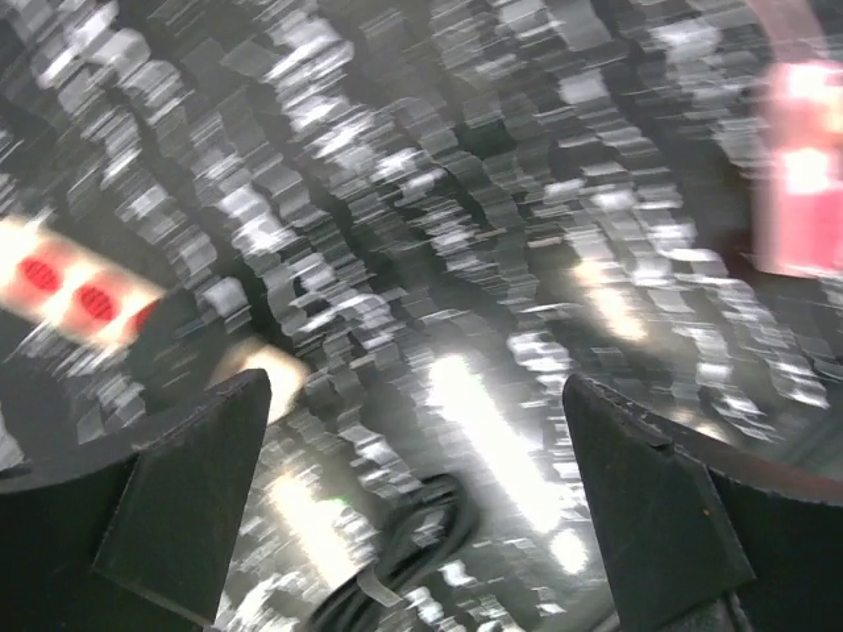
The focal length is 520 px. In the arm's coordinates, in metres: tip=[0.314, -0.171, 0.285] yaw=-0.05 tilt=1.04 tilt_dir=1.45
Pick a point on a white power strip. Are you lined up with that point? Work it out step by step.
White power strip: pixel (59, 286)
Where the gripper would land if lowered vertically: (377, 402)
Offset right in the picture ≈ -0.235 m
Offset up in the picture ≈ 0.080 m
Picture right, in the arm's axes = (cos(yaw), sin(yaw)) = (cos(-0.05), sin(-0.05)) = (0.999, -0.050)
Picture up, in the arm's axes = (-sin(yaw), cos(yaw)) = (0.050, 0.999)
Move = offset right × picture right + offset up × picture up = -0.235 × (0.999, -0.050) + 0.080 × (0.050, 0.999) = (-0.231, 0.092) m
New position = tip + move = (0.314, -0.171) + (-0.231, 0.092) = (0.083, -0.079) m
Length of the move = √((-0.231)² + 0.092²) = 0.249 m
Lined up (within 0.02 m)? 0.249 ≥ 0.02, so no
